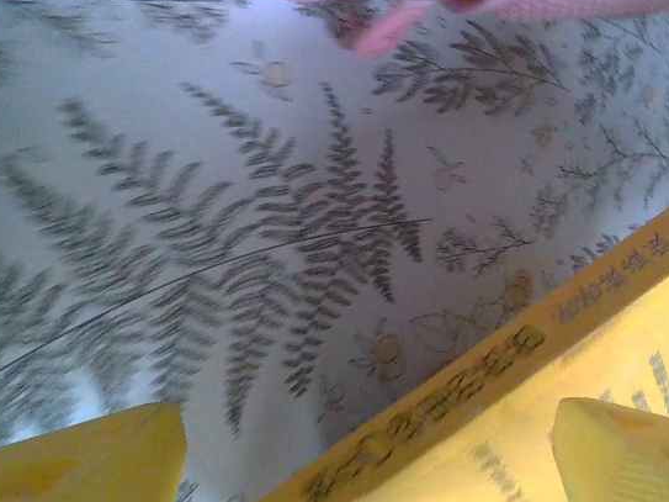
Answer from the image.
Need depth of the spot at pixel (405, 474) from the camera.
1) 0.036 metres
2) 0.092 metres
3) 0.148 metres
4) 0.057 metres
2
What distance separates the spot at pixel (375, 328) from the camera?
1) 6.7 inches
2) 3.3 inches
1
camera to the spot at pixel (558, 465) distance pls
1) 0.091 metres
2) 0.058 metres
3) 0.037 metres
1
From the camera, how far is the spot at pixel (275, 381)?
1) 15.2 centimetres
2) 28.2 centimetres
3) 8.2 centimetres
1
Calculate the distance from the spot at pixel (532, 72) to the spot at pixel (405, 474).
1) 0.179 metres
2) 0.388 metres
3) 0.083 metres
1
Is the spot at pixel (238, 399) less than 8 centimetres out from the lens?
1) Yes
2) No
2
